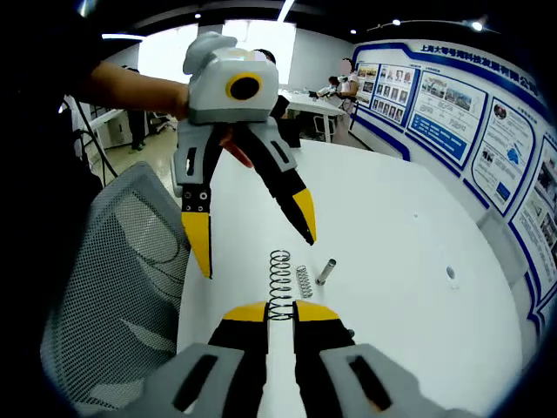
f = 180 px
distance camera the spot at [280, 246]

Measured from the camera, the spot at [280, 246] is 32.2 cm away.

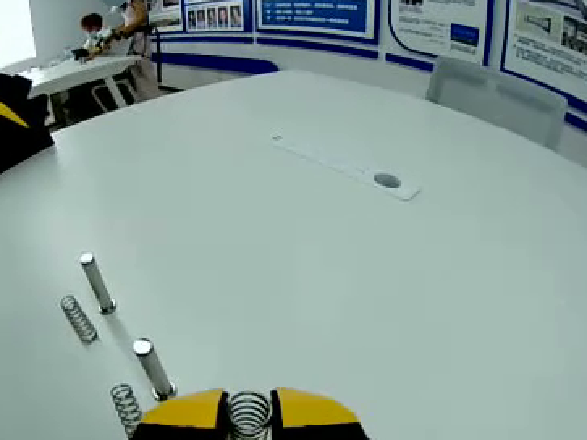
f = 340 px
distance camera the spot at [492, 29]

Measured from the camera, the spot at [492, 29] is 148.9 cm away.

